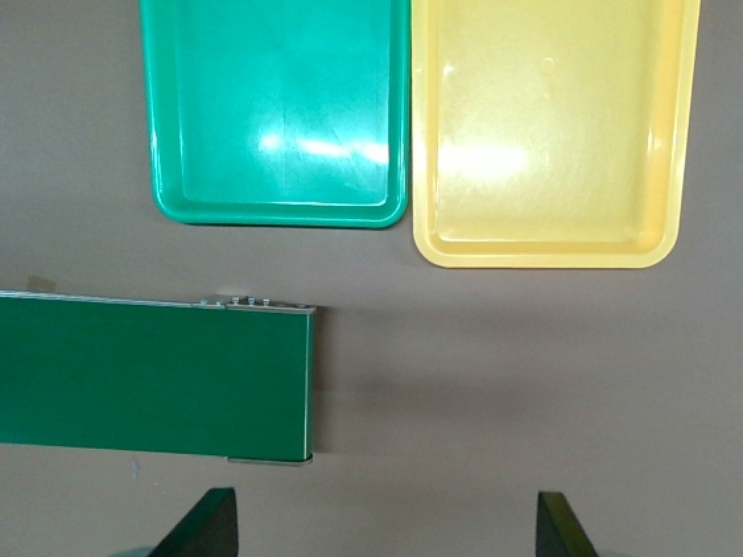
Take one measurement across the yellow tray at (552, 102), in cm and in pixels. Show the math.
Real span ≈ 26.4 cm
Opposite edges: (413, 133), (686, 133)
Span in pixels = 686 - 413 = 273 px
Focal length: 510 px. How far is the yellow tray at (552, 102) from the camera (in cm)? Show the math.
Distance = focal length × real span / span in pixels = 510 × 26.4 / 273 = 49.3 cm
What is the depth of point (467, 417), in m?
0.571
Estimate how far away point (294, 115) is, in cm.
51.1
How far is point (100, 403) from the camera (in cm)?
49.4
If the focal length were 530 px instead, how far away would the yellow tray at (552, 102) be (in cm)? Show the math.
Distance = focal length × real span / span in pixels = 530 × 26.4 / 273 = 51.3 cm
